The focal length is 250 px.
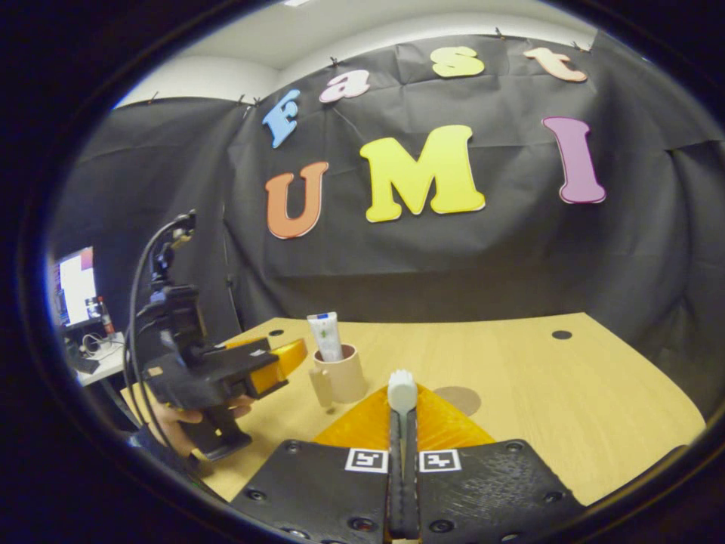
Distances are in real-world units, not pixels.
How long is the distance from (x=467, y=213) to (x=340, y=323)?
0.58 meters

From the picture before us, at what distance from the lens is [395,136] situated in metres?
0.68

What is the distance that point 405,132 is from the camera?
0.65 meters

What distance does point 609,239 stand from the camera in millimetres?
389

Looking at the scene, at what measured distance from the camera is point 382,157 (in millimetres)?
702

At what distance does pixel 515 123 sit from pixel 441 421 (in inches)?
30.93

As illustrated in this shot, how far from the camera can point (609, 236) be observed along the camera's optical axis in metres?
0.39

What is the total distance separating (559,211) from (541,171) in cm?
13.3

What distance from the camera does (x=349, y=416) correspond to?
0.10 meters

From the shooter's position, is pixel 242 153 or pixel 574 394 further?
pixel 242 153

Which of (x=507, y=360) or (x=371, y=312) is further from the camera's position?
(x=371, y=312)

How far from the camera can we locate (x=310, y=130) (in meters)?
0.86

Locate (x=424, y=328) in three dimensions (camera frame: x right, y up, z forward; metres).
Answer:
(0.179, -0.188, 0.674)

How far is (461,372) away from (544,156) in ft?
2.12

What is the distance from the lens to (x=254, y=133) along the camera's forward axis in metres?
1.05

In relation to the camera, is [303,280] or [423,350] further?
[303,280]

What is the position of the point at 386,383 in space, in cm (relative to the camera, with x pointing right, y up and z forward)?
(3.8, -24.3, 42.2)
